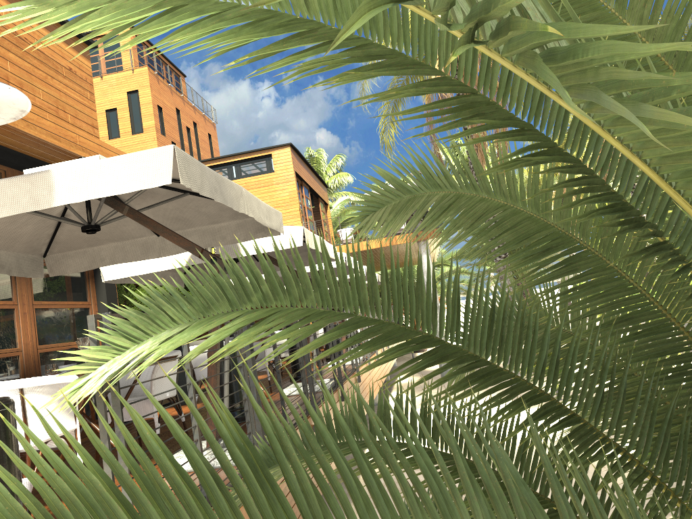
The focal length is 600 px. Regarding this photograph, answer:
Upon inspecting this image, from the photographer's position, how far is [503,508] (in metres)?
1.00

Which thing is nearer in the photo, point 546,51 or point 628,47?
point 628,47

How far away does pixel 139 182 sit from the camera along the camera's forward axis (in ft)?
10.4

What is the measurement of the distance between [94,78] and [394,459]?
34.1 meters

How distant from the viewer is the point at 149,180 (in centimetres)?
316

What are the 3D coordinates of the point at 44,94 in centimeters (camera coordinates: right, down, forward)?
(-332, -169, 660)

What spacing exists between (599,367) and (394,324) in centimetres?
58

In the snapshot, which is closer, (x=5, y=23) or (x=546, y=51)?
(x=546, y=51)

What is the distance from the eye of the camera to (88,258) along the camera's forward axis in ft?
18.8

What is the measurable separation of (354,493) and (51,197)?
2.88 m

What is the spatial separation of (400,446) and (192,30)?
1521mm

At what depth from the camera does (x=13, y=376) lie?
559 cm

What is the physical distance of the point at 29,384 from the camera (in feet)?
10.7

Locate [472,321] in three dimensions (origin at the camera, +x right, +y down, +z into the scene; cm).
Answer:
(37, 21, 175)

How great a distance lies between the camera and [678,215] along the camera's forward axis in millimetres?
1388

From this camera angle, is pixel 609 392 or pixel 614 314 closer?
pixel 609 392

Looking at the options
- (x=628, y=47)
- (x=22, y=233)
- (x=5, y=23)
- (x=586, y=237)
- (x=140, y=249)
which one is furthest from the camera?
(x=140, y=249)

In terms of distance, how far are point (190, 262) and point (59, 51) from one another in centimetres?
301

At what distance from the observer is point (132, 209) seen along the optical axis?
14.5 ft

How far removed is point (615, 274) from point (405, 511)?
4.54ft

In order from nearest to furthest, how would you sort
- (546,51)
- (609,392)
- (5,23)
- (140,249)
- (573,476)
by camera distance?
(546,51) → (573,476) → (5,23) → (609,392) → (140,249)

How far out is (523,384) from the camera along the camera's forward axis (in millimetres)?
1619

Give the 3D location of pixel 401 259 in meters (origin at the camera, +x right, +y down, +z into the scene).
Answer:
(2.51, 0.53, 27.02)
